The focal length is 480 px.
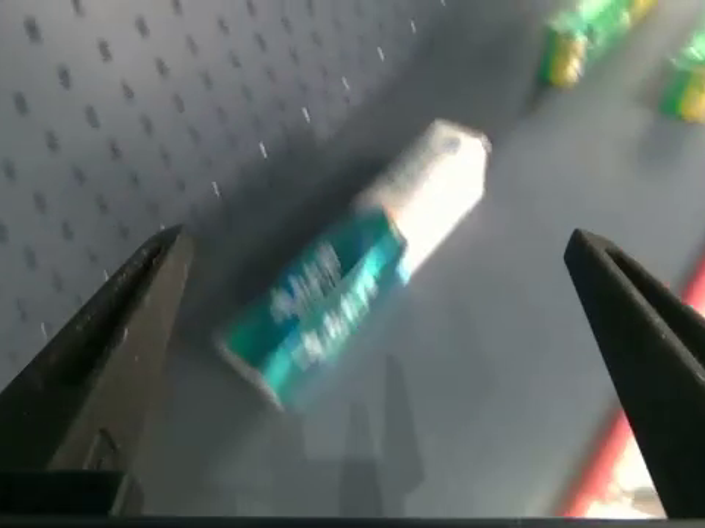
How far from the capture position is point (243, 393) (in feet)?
0.96

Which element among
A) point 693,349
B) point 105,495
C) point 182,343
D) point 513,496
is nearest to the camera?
point 105,495

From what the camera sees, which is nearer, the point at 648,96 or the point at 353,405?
the point at 353,405

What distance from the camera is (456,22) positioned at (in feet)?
1.69

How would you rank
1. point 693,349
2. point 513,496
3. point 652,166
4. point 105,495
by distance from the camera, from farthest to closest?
point 652,166, point 513,496, point 693,349, point 105,495

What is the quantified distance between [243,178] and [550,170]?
23.9 centimetres

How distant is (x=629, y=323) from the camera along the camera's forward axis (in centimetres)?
10.1

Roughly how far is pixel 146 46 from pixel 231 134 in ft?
0.28

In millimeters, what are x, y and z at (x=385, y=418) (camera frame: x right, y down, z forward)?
(19, 89, 276)

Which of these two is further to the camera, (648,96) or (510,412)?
(648,96)

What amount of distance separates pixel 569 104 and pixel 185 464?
41.3 centimetres

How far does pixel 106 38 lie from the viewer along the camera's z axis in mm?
249

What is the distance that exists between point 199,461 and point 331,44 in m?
0.32

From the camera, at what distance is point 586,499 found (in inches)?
9.85

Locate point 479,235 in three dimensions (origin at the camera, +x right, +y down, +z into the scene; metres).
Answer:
(0.091, -0.021, 0.350)

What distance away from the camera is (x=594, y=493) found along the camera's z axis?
252 mm

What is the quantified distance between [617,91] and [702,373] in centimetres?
42.8

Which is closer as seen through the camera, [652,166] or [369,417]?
[369,417]

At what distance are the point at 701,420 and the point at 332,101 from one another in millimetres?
381

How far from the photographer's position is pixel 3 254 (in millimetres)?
257

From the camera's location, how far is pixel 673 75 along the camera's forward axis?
0.38 meters

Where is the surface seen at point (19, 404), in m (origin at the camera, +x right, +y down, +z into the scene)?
(-0.052, 0.022, 0.073)

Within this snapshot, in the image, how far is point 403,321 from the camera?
1.026 feet
